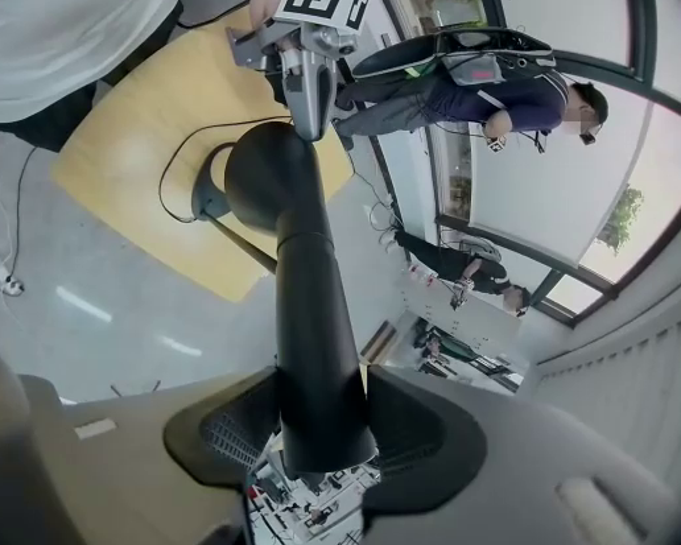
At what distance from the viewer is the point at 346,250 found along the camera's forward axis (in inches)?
80.00

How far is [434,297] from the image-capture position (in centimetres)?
271.8

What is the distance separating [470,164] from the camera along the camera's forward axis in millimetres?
1492

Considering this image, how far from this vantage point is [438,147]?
157.0 cm

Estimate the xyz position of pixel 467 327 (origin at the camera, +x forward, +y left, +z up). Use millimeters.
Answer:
(2411, -1713, -740)

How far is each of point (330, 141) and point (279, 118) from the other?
0.182m

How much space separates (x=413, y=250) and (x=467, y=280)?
76.2 centimetres

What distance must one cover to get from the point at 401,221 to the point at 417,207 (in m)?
0.380

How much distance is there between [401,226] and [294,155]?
2483 millimetres

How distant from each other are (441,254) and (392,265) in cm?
90.6

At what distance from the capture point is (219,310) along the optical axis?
1317 mm

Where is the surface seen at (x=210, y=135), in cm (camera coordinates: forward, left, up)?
(33.8, 28.7, 31.1)

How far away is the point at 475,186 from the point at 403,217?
0.865 meters

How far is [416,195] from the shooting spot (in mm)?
1861

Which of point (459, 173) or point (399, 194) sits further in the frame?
point (399, 194)

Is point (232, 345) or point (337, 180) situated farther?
point (232, 345)

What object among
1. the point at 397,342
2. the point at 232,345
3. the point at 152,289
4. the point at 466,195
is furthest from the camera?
the point at 397,342

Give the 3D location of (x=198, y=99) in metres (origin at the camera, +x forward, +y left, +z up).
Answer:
(0.283, 0.299, 0.378)

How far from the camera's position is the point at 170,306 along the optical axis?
104.7 cm

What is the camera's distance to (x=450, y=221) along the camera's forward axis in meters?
2.149

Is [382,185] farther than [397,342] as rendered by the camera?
No

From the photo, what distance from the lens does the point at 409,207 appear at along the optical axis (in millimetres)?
2075

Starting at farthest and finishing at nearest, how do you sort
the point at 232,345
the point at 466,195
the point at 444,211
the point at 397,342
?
the point at 397,342 → the point at 444,211 → the point at 466,195 → the point at 232,345
